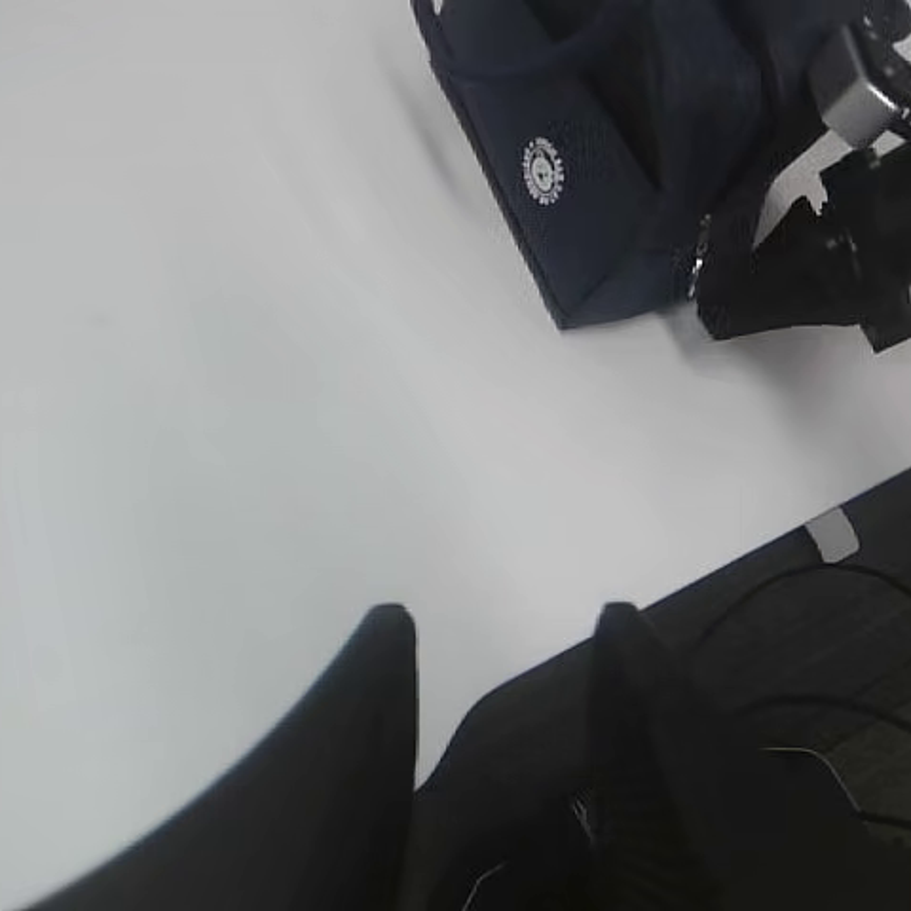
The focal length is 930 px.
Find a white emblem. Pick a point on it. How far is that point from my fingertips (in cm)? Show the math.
Where the fingertips would meet: pixel (509, 700), depth: about 12.0 cm
White emblem: pixel (543, 166), depth: about 49.9 cm
Ahead = object depth - fingertip depth = 49.9 - 12.0 = 37.9 cm
Right of the fingertips: about 2.7 cm
Down from the fingertips: about -17.3 cm
Straight-line distance = sqrt(ahead^2 + right^2 + down^2) = sqrt(37.9^2 + 2.7^2 + (-17.3)^2) = 41.7 cm
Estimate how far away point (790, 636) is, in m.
1.237
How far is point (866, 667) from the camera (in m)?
1.236
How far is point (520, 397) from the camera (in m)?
0.532
